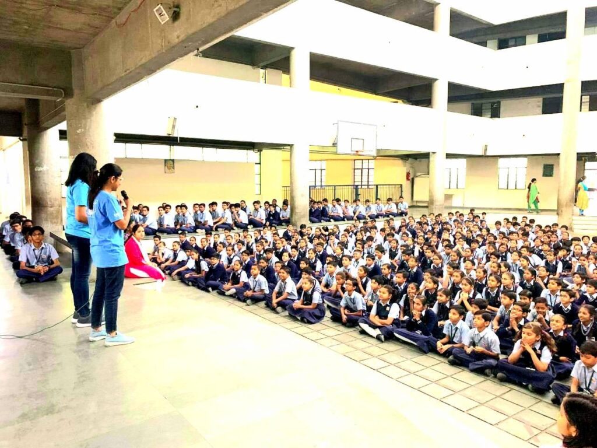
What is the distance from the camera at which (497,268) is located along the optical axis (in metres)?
6.41

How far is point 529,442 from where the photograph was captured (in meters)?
2.91

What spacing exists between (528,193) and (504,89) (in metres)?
4.58

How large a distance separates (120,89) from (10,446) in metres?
4.26

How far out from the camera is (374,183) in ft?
71.3

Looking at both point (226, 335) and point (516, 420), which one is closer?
point (516, 420)

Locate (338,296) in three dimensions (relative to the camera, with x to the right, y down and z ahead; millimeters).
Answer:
(599, 1089, 6395)

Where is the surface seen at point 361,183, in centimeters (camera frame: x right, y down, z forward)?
(321, -206, 2166)

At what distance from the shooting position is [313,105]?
502 inches

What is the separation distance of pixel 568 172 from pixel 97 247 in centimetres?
1682

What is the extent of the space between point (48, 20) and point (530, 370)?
6128 millimetres

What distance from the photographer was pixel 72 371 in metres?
3.44

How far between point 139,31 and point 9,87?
3.11m

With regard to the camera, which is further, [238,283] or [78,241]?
[238,283]

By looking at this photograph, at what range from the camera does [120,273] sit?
3.77m

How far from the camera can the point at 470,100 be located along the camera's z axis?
64.3ft

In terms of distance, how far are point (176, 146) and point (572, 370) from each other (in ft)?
38.2

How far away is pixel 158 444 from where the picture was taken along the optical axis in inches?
99.5

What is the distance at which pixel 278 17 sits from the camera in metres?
11.5

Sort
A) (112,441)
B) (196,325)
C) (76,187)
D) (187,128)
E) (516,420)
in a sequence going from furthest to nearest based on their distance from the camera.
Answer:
1. (187,128)
2. (196,325)
3. (76,187)
4. (516,420)
5. (112,441)

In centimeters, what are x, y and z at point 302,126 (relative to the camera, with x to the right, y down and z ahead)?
(13, -284, 1240)

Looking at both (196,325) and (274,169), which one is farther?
(274,169)

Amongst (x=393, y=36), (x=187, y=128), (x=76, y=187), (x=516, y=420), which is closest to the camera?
(x=516, y=420)
